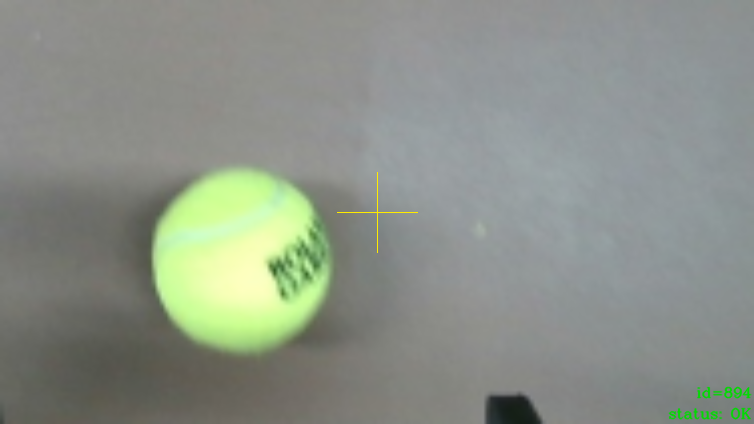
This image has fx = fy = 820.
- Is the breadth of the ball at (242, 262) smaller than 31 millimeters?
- No
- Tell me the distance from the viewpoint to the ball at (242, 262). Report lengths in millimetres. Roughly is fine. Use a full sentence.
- From the lens, the ball at (242, 262) is about 288 millimeters away.
